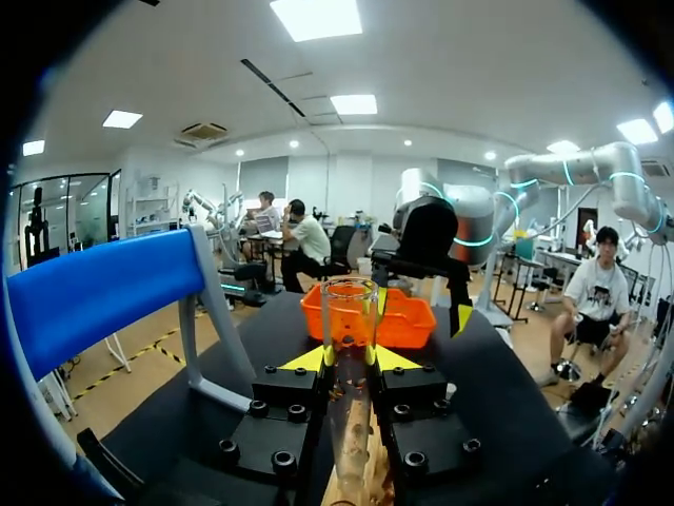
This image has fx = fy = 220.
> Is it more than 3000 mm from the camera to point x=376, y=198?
yes
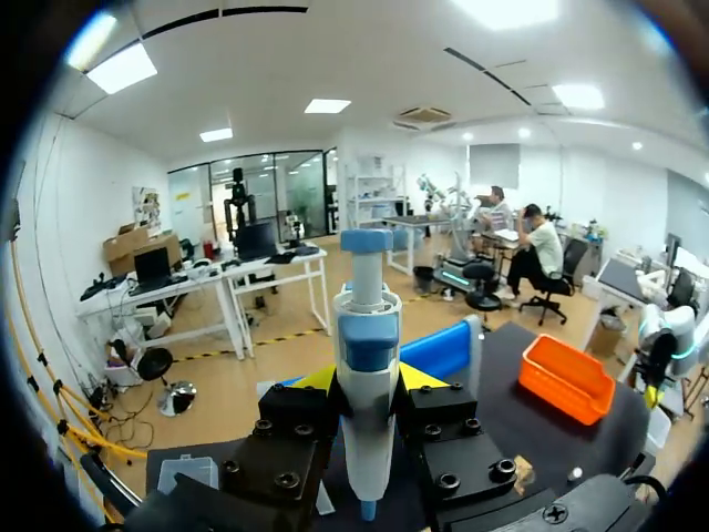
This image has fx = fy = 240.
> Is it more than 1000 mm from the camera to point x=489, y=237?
yes
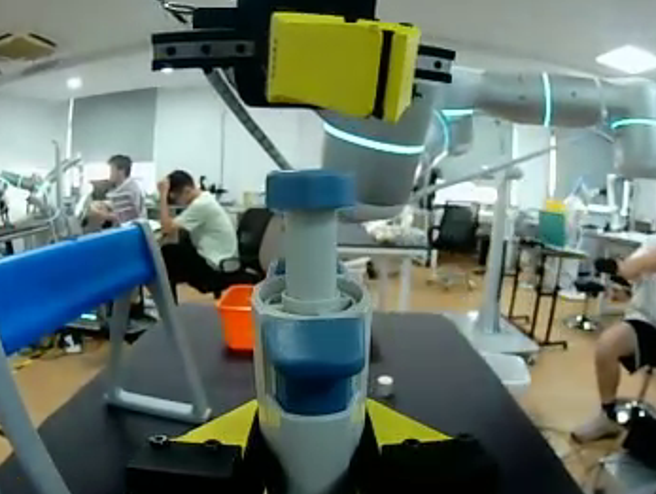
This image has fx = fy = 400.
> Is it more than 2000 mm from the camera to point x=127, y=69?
yes
